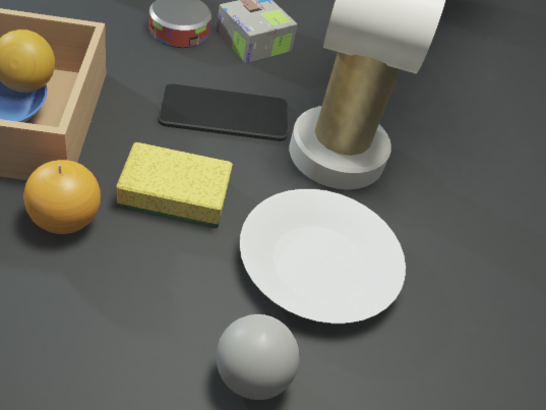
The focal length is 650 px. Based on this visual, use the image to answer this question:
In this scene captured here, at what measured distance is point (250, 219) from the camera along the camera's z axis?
2.200 ft

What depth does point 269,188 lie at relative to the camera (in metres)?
0.736

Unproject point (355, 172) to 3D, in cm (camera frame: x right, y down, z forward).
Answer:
(9.1, -3.6, 73.1)

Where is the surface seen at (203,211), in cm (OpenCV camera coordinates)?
(-7.1, 0.6, 66.5)

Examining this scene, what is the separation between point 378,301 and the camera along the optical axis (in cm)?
63.4

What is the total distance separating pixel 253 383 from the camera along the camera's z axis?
1.705 ft

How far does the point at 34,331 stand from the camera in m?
0.567

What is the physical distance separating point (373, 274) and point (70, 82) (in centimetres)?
43.6

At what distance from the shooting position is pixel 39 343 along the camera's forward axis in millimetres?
561

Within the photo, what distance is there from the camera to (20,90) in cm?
71.5

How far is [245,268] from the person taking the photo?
2.058 ft

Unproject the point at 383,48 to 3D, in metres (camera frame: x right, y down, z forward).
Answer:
(0.104, -0.148, 0.627)

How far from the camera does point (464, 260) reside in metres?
0.714
